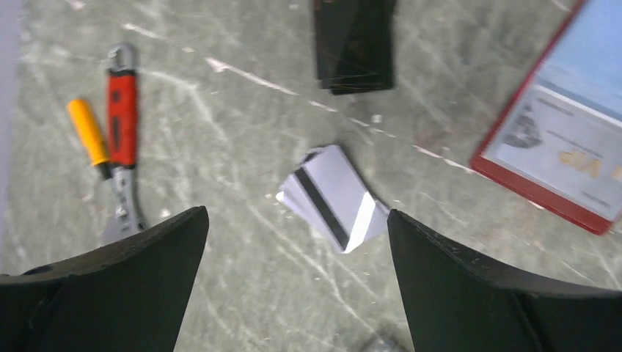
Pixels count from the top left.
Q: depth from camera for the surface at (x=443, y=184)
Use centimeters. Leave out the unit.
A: 26.1
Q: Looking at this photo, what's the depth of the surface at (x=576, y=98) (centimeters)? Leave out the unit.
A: 21.6
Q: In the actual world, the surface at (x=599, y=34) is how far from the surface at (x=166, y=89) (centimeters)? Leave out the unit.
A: 36.5
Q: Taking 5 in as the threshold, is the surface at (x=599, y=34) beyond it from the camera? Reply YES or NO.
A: YES
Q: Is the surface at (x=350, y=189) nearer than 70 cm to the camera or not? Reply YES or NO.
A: YES
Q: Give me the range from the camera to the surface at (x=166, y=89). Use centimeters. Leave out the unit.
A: 33.4
